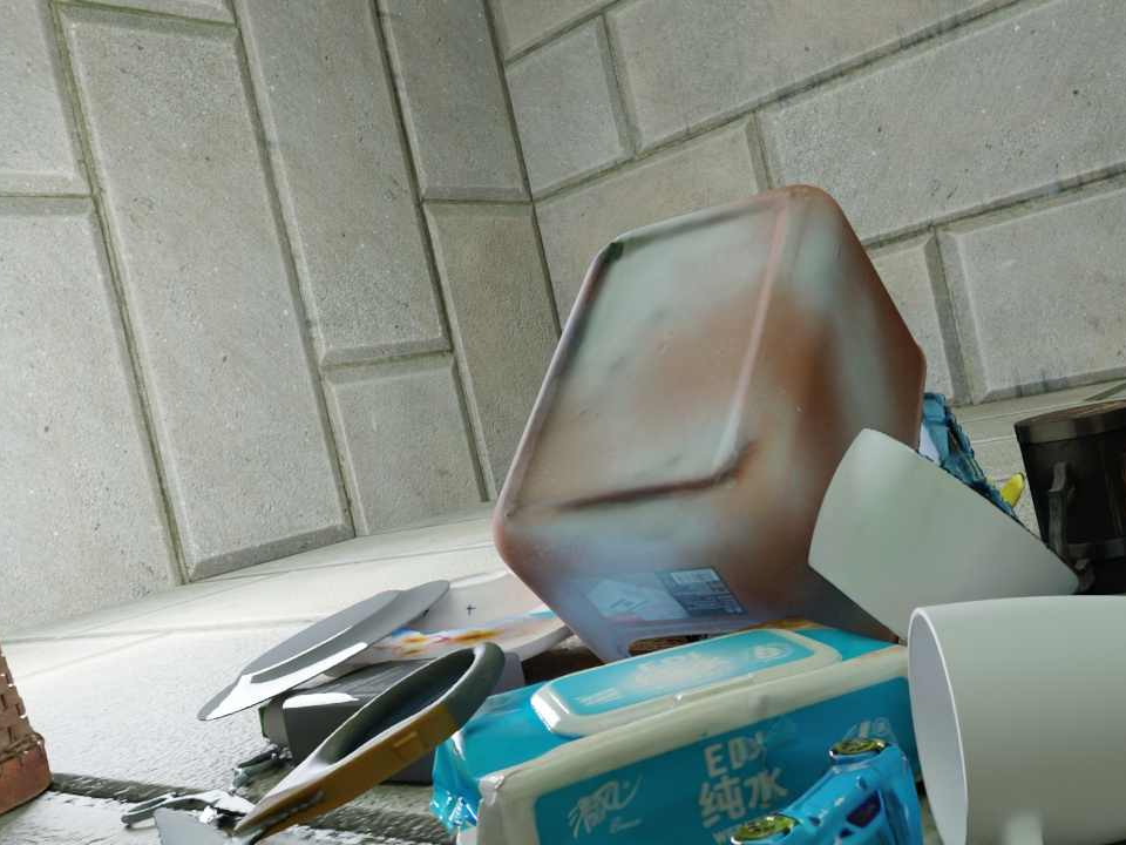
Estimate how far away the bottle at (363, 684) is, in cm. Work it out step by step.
Edge pixels: (265, 706), (518, 687)
Actual size ≈ 15.0 cm
Size in the image = √((518 - 265)² + (706 - 687)²) = 254 px
Focal length ≈ 1080 px
Depth = focal length × actual size / size in the image = 1080 × 15.0 / 254 = 63.8 cm
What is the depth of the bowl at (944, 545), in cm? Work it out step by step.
Edge pixels: (857, 436), (1075, 593)
Actual size ≈ 11.9 cm
Size in the image = √((1075 - 857)² + (593 - 436)²) = 269 px
Depth = focal length × actual size / size in the image = 1080 × 11.9 / 269 = 47.8 cm
